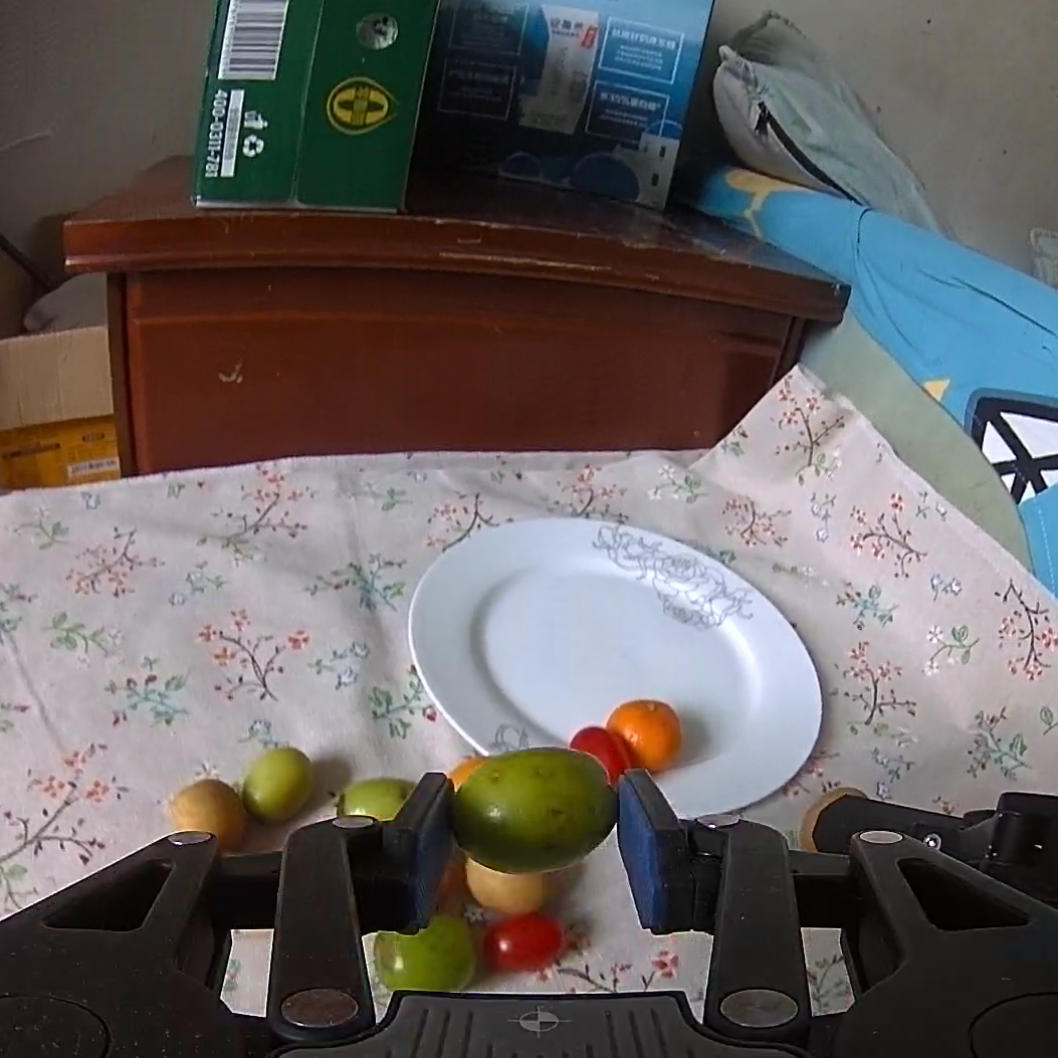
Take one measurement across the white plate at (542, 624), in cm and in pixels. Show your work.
Actual size ≈ 20.5 cm
Opposite edges: (414, 594), (820, 722)
Size in the image = √((820 - 414)² + (722 - 594)²) = 426 px
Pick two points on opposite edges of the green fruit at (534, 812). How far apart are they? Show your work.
Actual size ≈ 2.4 cm
Opposite edges: (529, 749), (539, 871)
Size in the image = √((539 - 529)² + (871 - 749)²) = 122 px
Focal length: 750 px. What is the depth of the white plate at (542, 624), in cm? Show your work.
Depth = focal length · actual size / size in the image = 750 · 20.5 / 426 = 36.1 cm
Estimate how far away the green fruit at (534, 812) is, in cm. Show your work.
Depth = focal length · actual size / size in the image = 750 · 2.4 / 122 = 14.8 cm
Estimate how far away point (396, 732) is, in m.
0.309
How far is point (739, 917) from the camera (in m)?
0.077
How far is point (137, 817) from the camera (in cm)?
24.9
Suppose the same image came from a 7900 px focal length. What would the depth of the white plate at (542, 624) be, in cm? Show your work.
Depth = focal length · actual size / size in the image = 7900 · 20.5 / 426 = 380.2 cm
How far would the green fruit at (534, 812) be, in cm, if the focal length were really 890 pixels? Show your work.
Depth = focal length · actual size / size in the image = 890 · 2.4 / 122 = 17.5 cm
